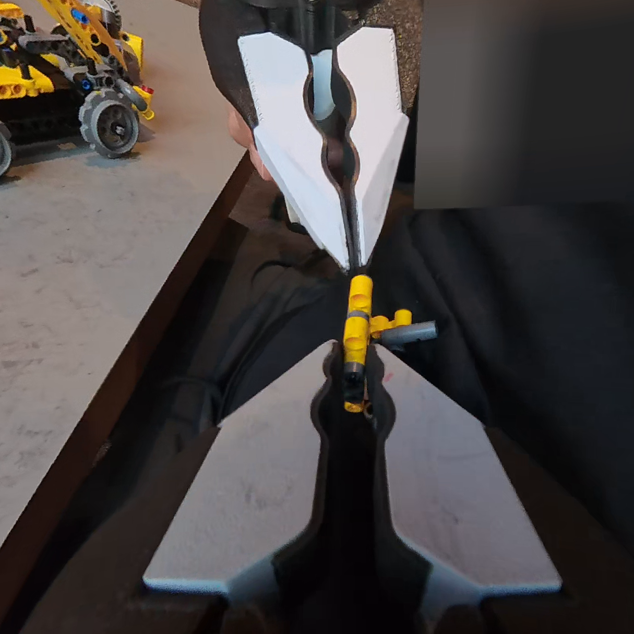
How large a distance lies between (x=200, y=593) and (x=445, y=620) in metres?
0.036

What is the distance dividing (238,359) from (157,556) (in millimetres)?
246

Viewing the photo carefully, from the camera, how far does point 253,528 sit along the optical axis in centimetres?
6.8

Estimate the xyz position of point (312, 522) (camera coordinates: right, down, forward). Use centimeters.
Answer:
(0.0, 3.6, 6.8)

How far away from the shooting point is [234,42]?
191 millimetres

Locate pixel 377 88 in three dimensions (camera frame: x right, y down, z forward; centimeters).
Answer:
(2.6, -8.7, 18.2)

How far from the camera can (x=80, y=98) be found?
12.77 inches

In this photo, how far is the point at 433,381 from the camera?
16.0cm

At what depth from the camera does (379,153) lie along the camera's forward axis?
171mm

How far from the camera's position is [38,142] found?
12.41 inches

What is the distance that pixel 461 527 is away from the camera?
0.065 metres

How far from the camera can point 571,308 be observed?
128 mm

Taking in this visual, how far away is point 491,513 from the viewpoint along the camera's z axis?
67 millimetres

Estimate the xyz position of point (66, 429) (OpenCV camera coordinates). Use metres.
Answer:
(-0.101, 0.048, 0.176)

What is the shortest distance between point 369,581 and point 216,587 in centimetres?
10.2

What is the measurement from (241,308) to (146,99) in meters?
0.160

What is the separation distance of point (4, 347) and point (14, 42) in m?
0.245
